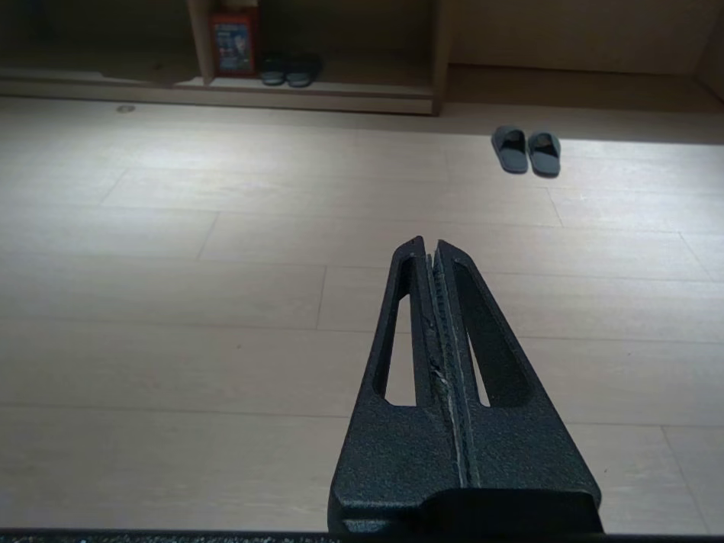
camera-to-point at x=278, y=122 distance:
1.68 m
camera depth of the point at x=334, y=73:
1.83 m
depth at the point at x=685, y=21:
1.92 m
depth to the point at x=61, y=271:
1.11 m
the point at x=259, y=225 or the point at x=273, y=306 in front:
the point at x=273, y=306
the point at x=259, y=225 ↔ the point at x=334, y=73 distance:
0.86 m
d(the point at x=61, y=271, the point at x=278, y=122):
0.84 m
range to the point at x=416, y=117:
1.73 m
